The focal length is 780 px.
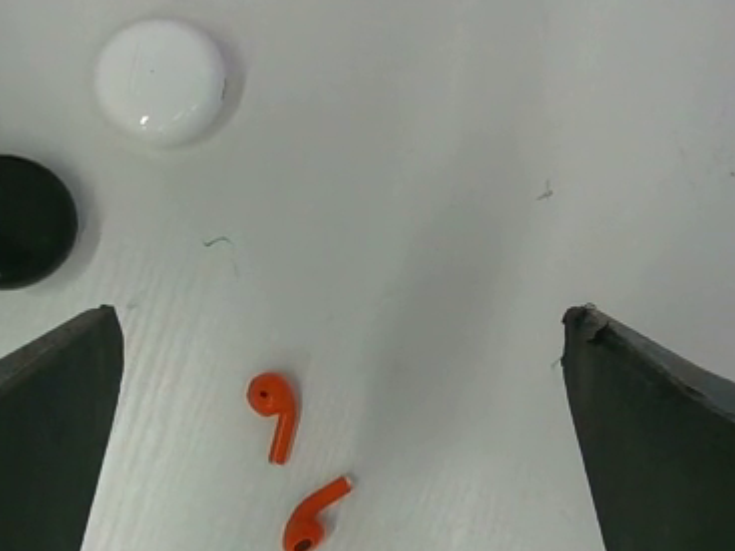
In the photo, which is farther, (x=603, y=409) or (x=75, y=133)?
(x=75, y=133)

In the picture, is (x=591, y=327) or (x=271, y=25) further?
(x=271, y=25)

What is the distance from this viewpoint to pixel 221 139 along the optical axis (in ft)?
0.973

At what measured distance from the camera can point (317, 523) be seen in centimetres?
27.5

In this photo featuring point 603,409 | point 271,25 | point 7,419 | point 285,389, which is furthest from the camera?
point 271,25

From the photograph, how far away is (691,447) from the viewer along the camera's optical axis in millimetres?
97

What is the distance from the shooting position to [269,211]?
0.964 ft

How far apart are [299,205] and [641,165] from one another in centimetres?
13.1

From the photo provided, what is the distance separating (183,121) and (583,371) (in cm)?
19.0

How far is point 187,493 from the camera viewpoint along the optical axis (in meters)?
0.283

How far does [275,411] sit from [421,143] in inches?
4.46

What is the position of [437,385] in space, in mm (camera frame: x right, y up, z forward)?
(25, -40, 287)

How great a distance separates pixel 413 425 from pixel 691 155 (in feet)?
0.481

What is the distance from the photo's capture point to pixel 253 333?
289 mm

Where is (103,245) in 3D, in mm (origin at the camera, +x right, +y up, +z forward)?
(-100, 11, 292)

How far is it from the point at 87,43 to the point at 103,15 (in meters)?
0.013

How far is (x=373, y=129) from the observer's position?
0.297 m

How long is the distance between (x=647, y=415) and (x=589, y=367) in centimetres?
2.6

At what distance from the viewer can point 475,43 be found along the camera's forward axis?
30.1cm

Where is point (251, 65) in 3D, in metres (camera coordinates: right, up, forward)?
(-0.045, 0.082, 0.300)

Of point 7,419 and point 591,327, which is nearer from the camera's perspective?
point 7,419

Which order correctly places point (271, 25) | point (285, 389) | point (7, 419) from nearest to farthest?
point (7, 419) < point (285, 389) < point (271, 25)

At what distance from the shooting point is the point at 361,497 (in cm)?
28.3
